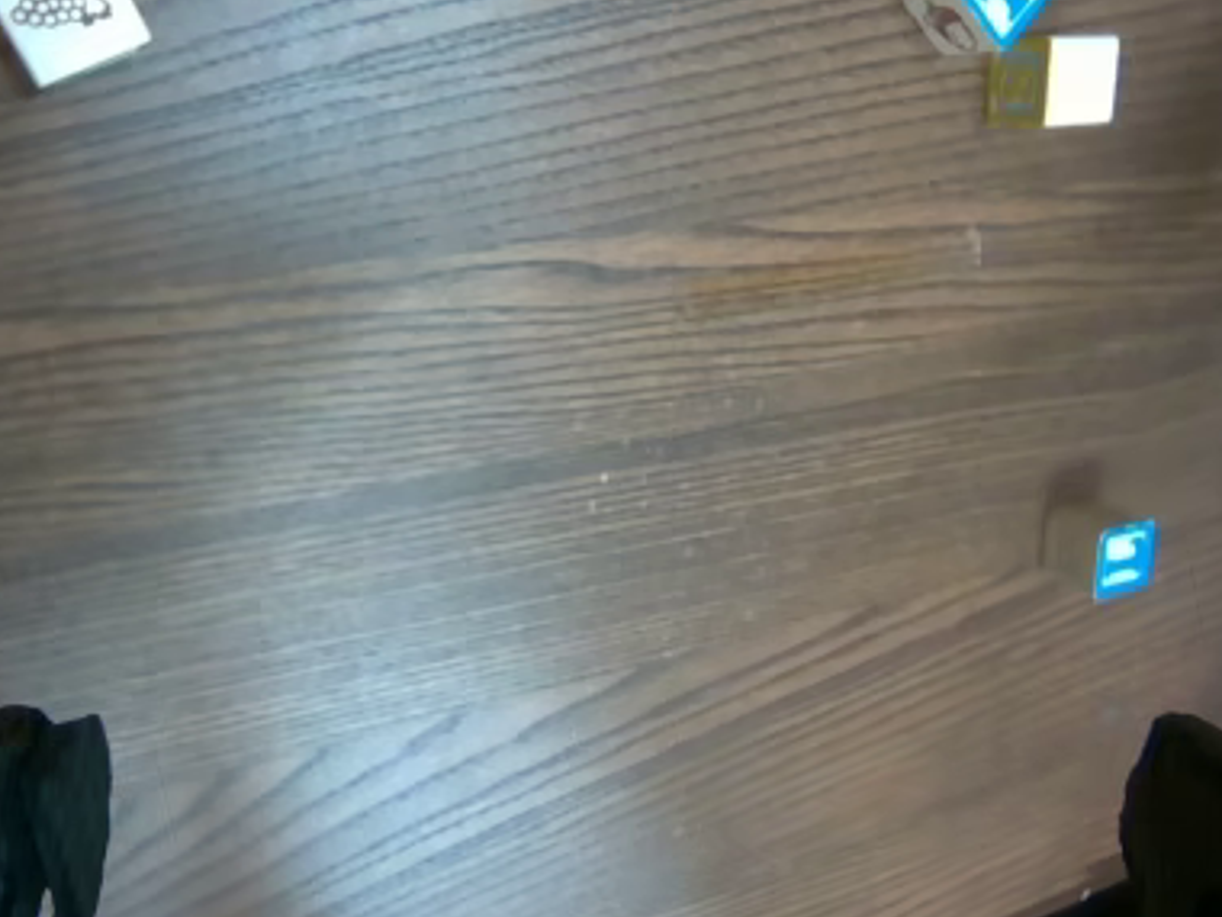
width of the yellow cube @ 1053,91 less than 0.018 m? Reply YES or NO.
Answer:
NO
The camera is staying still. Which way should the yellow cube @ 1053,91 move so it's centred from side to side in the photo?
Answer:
left
